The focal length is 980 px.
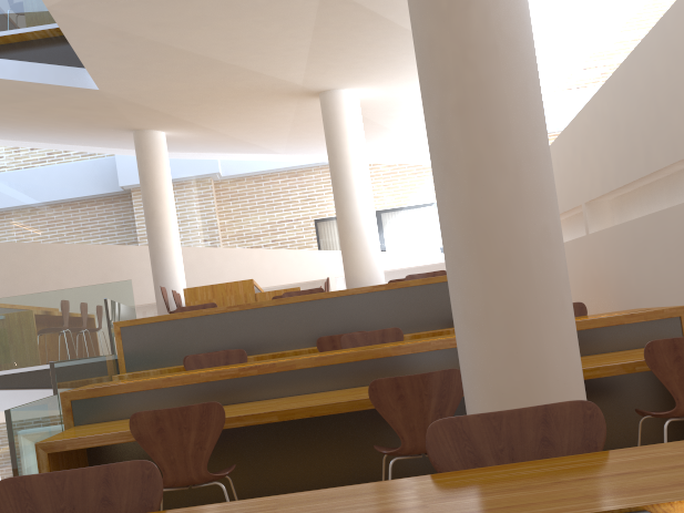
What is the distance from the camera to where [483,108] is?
3.49 metres

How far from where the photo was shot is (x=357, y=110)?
10814mm

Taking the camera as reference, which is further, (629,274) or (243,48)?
(243,48)

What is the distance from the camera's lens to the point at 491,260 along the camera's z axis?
347 cm

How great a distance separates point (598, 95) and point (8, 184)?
10.2 metres

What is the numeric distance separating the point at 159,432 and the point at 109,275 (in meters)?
11.2

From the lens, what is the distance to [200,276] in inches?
580

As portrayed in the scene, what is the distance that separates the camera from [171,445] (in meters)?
3.88

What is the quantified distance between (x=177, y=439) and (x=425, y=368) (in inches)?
60.2

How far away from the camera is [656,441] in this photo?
492cm

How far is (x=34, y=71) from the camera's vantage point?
10.4 meters

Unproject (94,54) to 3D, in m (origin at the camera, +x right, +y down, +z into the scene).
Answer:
(-2.21, -1.80, 8.77)

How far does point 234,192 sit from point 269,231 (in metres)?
0.81

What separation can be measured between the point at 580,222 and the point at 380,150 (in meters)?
5.69

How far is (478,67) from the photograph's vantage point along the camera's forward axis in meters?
3.50

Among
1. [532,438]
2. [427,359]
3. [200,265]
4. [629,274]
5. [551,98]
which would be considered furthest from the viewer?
[200,265]

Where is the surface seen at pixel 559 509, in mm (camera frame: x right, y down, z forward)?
(322, 376, 1467)

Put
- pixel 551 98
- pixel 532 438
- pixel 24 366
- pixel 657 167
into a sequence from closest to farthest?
1. pixel 532 438
2. pixel 657 167
3. pixel 551 98
4. pixel 24 366

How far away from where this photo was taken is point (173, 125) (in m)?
12.6

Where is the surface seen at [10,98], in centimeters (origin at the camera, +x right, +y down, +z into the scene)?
(-386, -185, 1133)

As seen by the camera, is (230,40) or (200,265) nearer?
(230,40)

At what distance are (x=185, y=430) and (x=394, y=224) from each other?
11.4 metres

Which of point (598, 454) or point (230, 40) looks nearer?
point (598, 454)
